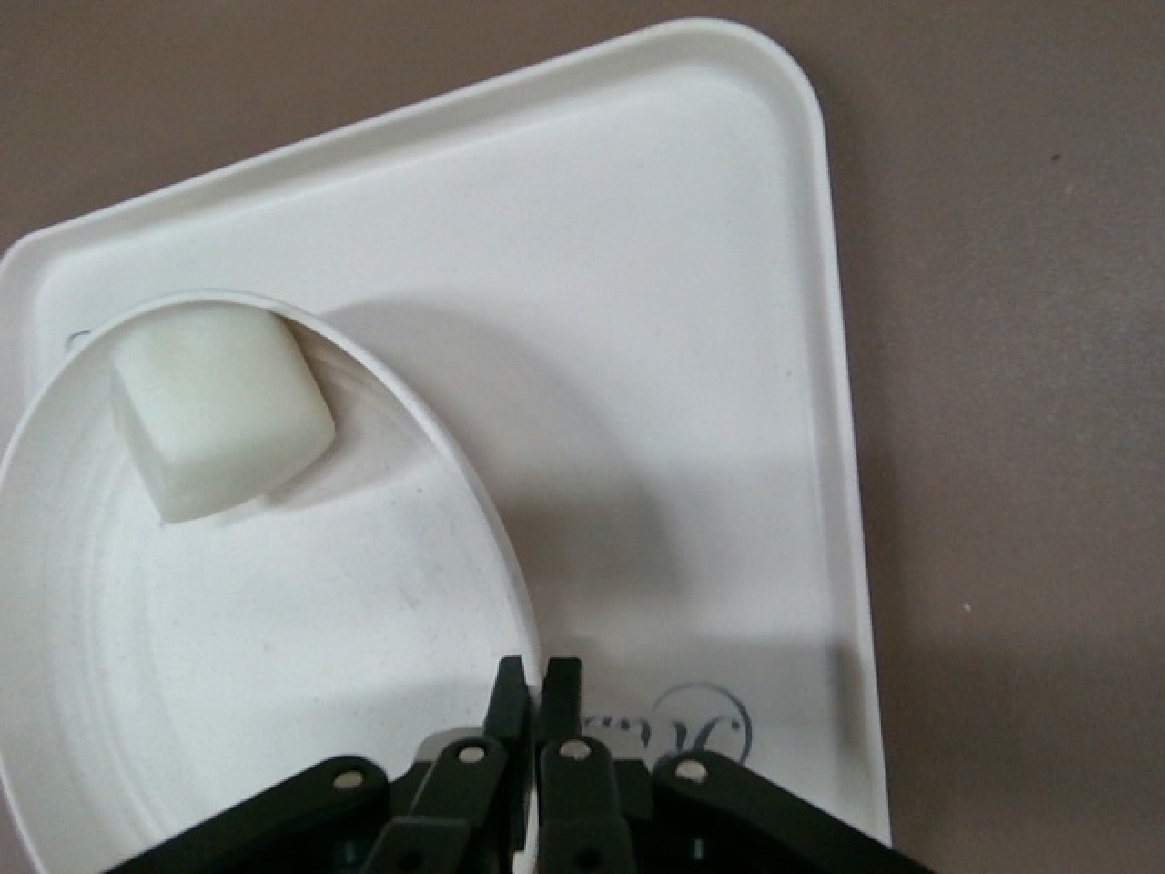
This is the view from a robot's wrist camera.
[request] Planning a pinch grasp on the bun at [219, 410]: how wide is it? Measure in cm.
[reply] around 4.7 centimetres
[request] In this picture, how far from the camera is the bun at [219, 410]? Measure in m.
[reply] around 0.169 metres
